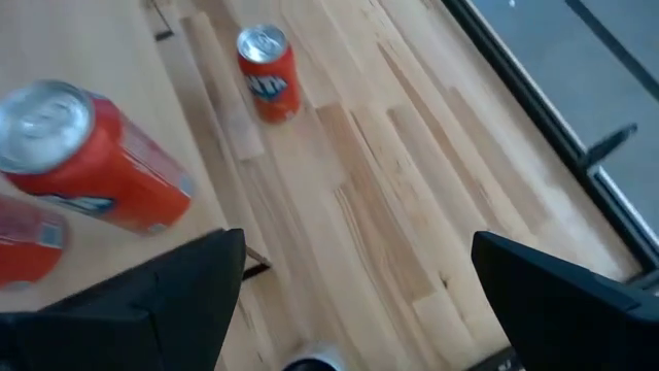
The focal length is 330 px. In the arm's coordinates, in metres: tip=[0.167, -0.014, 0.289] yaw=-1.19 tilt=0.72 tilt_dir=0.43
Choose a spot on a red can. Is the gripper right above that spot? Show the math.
Red can: at (33, 227)
Going straight down, the gripper lands at: (354, 292)
Error right in the picture ≈ -0.236 m
Error up in the picture ≈ 0.034 m
Picture right, in the arm's axes = (cos(yaw), sin(yaw)) = (cos(-1.19), sin(-1.19)) = (0.372, -0.928)
Picture up, in the arm's axes = (-sin(yaw), cos(yaw)) = (0.928, 0.372)
Move = error right * picture right + error up * picture up = -0.236 * (0.372, -0.928) + 0.034 * (0.928, 0.372) = (-0.056, 0.232) m
Goal = tip + move = (0.167, -0.014) + (-0.056, 0.232) = (0.111, 0.218) m
Length of the move = sqrt((-0.056)^2 + 0.232^2) = 0.239 m
Lined up (within 0.02 m)? 0.239 >= 0.02, so no
